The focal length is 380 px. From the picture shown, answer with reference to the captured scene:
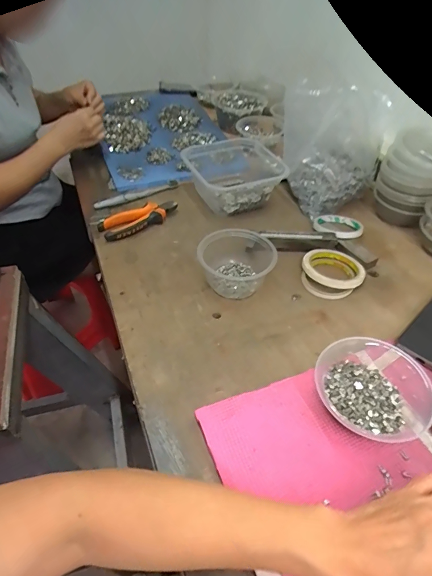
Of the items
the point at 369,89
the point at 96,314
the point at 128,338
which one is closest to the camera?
the point at 128,338

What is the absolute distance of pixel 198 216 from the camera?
2.341 feet

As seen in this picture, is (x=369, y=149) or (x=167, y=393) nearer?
(x=167, y=393)

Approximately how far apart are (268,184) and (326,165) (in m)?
0.13

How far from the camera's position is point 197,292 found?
22.69 inches

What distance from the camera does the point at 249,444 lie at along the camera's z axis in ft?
1.34

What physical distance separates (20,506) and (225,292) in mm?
375

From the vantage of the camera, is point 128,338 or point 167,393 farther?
point 128,338

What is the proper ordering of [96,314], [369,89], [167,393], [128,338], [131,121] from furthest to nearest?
[96,314] > [131,121] > [369,89] > [128,338] > [167,393]

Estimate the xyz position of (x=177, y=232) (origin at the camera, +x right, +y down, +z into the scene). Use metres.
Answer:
(-0.069, -0.101, 0.679)

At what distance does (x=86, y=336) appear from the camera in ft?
3.86

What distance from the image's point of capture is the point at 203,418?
16.82 inches

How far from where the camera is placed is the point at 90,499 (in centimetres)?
28.9

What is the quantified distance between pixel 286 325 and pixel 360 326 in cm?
10.7

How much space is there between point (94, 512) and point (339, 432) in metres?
0.27

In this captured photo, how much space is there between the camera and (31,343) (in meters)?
0.76

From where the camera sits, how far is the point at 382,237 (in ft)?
2.25

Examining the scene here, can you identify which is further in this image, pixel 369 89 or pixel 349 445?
pixel 369 89

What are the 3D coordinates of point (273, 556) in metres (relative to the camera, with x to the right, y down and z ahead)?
(0.043, 0.199, 0.280)

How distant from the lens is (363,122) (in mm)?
656

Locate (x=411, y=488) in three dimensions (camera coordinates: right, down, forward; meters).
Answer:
(0.163, 0.168, 0.316)

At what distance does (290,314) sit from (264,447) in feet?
0.67

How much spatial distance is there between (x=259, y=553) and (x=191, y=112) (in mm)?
971
